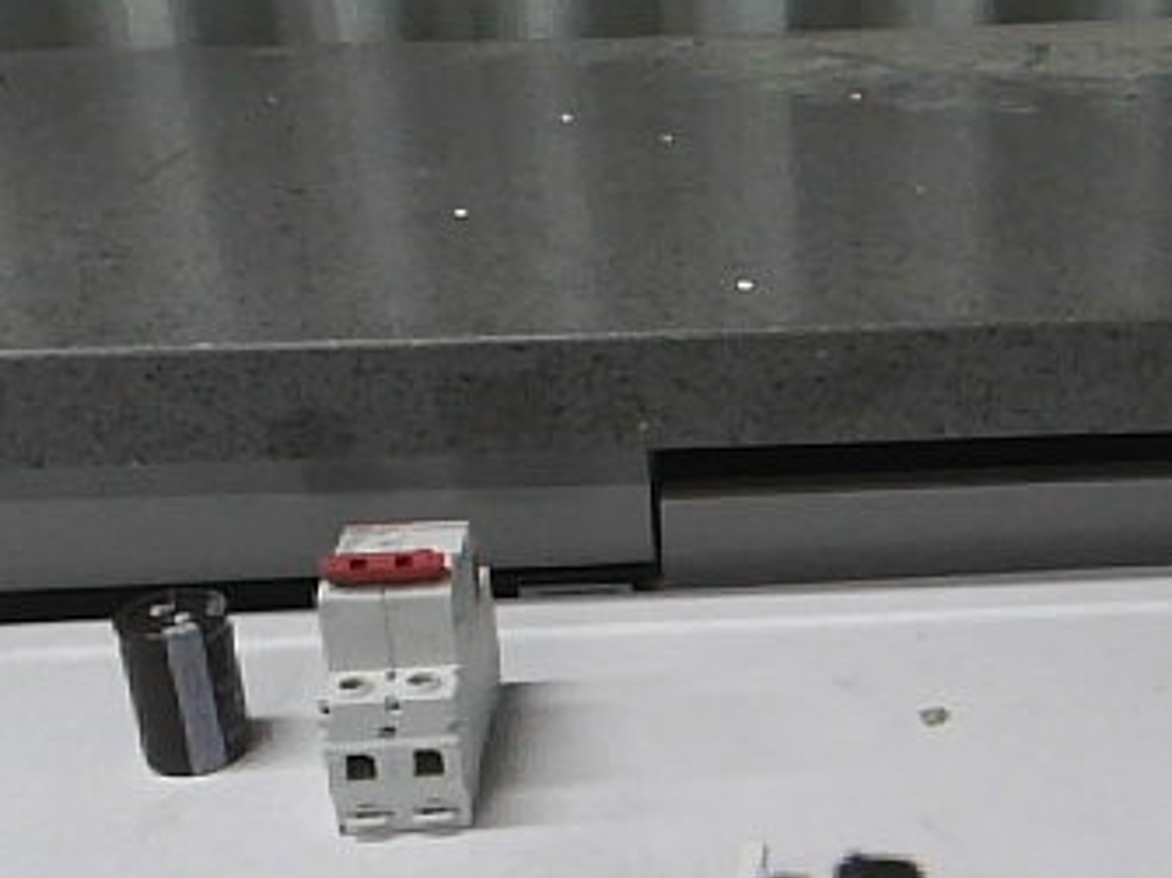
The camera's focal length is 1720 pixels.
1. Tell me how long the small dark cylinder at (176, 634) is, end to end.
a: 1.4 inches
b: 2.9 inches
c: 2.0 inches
c
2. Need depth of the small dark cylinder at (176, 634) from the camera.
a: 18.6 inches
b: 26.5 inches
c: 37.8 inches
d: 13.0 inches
a
